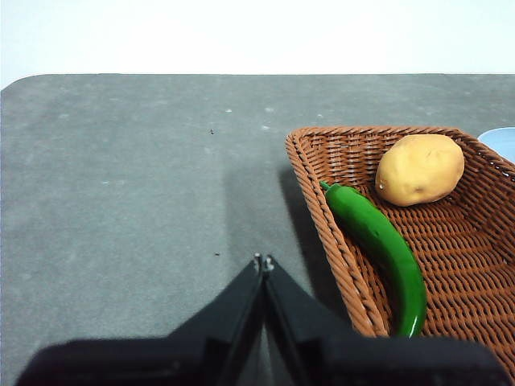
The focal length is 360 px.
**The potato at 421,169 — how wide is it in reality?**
~7.7 centimeters

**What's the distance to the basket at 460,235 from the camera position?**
~31.7 centimeters

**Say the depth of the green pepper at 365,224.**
~28.2 centimeters

